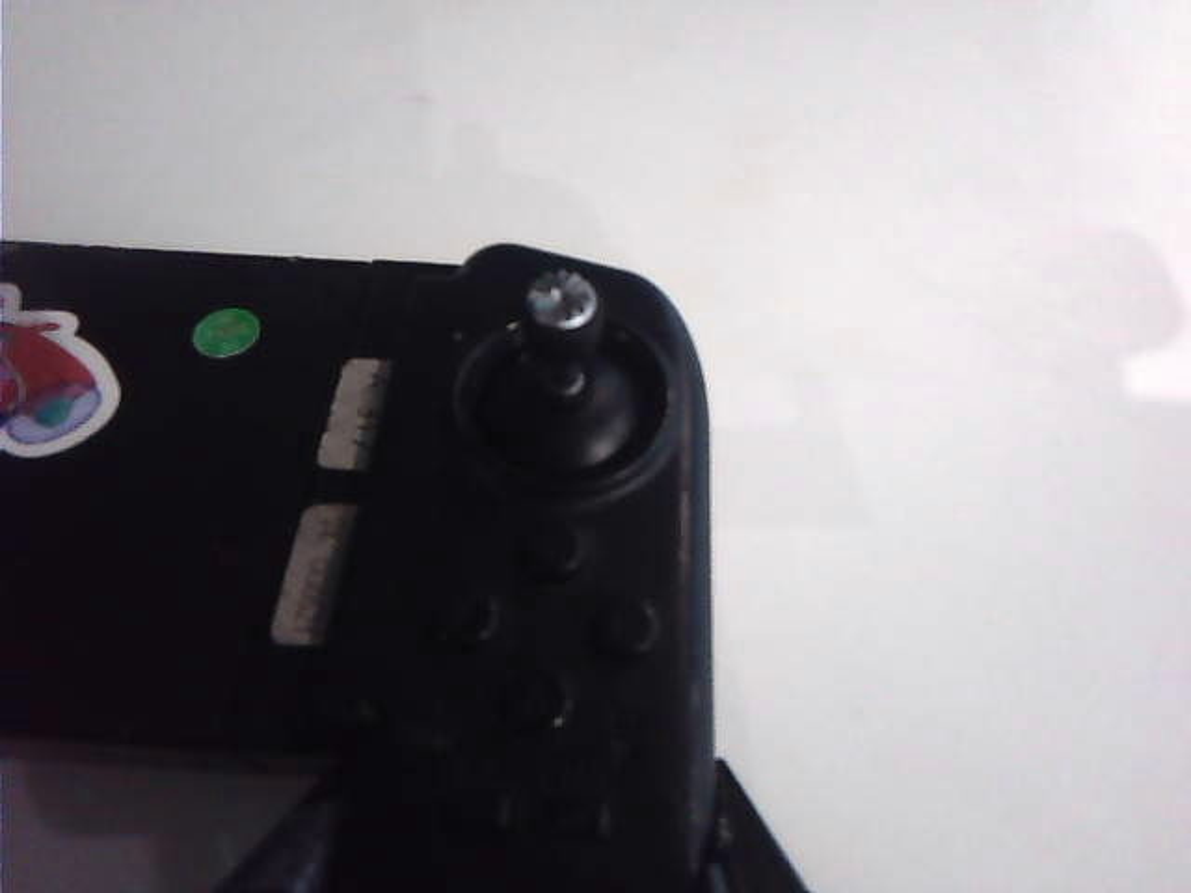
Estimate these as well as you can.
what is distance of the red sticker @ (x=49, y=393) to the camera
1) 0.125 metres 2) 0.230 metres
1
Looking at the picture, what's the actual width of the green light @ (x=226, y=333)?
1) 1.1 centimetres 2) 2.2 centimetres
1
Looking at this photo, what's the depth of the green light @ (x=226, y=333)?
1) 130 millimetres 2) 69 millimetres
1
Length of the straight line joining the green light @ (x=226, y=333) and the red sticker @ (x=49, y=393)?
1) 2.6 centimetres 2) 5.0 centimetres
1
